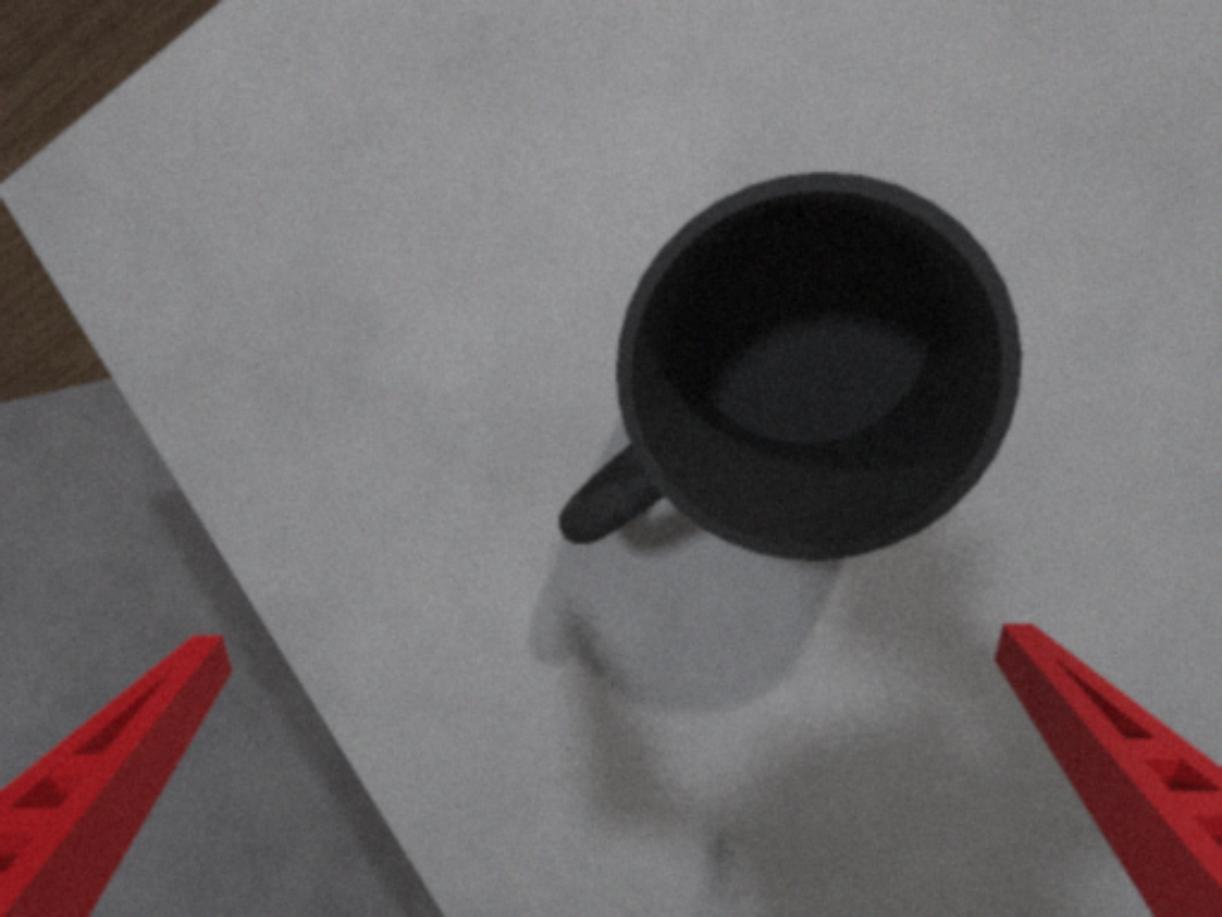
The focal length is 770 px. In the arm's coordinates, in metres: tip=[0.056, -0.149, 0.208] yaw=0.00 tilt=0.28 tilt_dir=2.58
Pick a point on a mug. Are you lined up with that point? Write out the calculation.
Mug: pixel (810, 371)
Where the gripper would land: (712, 421)
Error right in the image ≈ 0.027 m
Error up in the image ≈ 0.017 m
Image right, in the arm's axes = (cos(yaw), sin(yaw)) = (cos(0.00), sin(0.00)) = (1.000, 0.000)
Image up, in the arm's axes = (-sin(yaw), cos(yaw)) = (0.000, 1.000)
Move = error right × image right + error up × image up = 0.027 × (1.000, 0.000) + 0.017 × (0.000, 1.000) = (0.027, 0.017) m
New position = tip + move = (0.056, -0.149) + (0.027, 0.017) = (0.083, -0.132) m
Length of the move = √(0.027² + 0.017²) = 0.032 m
Lined up (within 0.02 m)? 0.032 ≥ 0.02, so no
